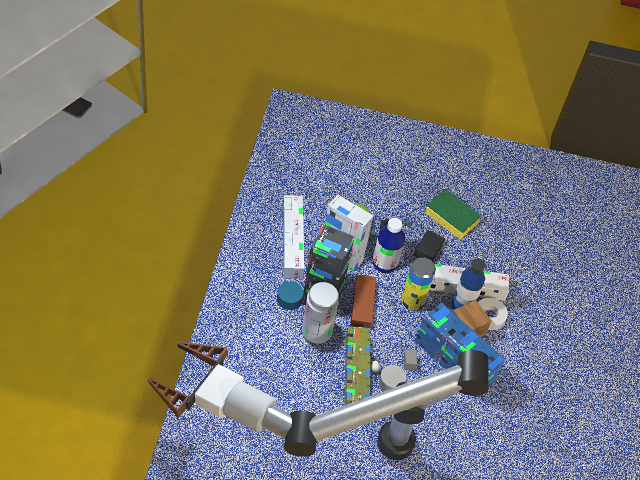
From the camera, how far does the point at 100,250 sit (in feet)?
10.378

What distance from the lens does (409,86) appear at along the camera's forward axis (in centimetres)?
368.3

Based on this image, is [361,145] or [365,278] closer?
[365,278]

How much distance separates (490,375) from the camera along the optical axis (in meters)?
2.196

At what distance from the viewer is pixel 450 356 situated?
2232 mm

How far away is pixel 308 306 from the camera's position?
7.192 ft

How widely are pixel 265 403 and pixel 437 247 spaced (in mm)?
690

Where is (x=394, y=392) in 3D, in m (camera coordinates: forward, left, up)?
(1.894, -0.130, -0.267)

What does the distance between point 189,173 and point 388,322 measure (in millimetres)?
1234

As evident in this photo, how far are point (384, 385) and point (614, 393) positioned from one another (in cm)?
49.6

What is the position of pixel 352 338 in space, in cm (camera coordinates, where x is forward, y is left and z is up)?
(225.4, -6.8, -20.5)

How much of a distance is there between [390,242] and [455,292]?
0.590 ft

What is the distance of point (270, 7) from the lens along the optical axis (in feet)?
12.619

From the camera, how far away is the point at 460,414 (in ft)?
7.275

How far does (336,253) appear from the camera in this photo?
2.163m

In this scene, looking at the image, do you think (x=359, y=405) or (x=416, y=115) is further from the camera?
(x=416, y=115)

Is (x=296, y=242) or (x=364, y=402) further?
(x=296, y=242)
